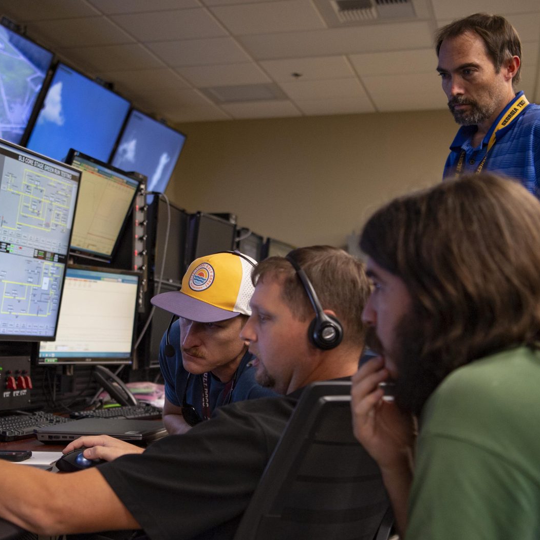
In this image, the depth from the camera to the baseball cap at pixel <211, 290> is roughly 82 inches.
